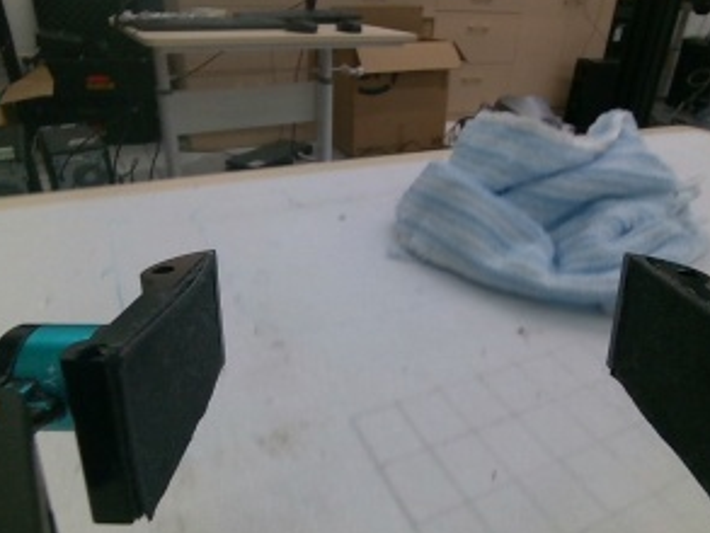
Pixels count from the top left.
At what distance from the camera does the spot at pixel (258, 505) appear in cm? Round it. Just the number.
16
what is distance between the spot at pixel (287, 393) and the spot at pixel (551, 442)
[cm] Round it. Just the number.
10
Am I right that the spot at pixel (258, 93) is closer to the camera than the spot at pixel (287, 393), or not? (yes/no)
no
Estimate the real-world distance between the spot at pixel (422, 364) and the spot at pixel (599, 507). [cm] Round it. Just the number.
8
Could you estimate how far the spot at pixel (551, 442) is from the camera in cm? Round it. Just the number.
19
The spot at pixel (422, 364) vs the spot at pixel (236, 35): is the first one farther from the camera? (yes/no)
no
